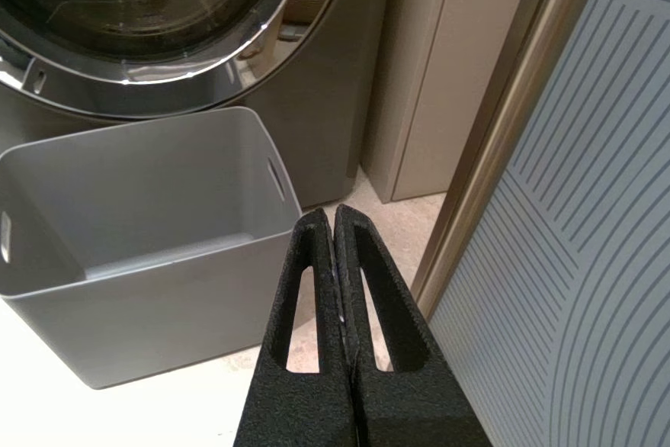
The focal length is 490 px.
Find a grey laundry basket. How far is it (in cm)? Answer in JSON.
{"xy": [145, 213], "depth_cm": 81.6}
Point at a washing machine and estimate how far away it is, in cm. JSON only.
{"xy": [26, 51], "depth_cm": 57.9}
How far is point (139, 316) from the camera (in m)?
0.616
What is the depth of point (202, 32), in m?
0.636
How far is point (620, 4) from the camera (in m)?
0.310
